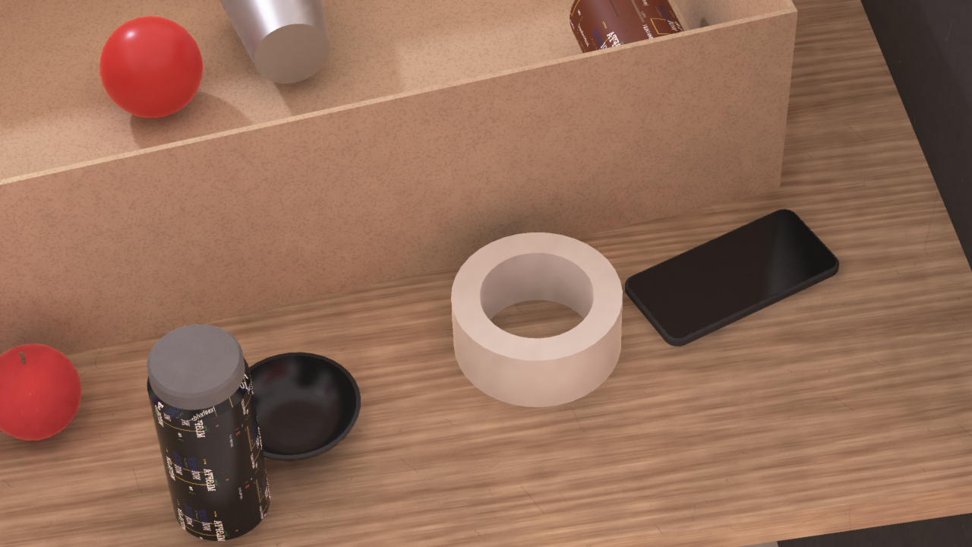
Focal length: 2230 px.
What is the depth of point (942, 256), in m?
1.558
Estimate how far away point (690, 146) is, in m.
1.544
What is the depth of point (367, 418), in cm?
147.4
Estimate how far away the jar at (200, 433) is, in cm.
134.7
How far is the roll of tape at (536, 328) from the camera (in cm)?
157.6
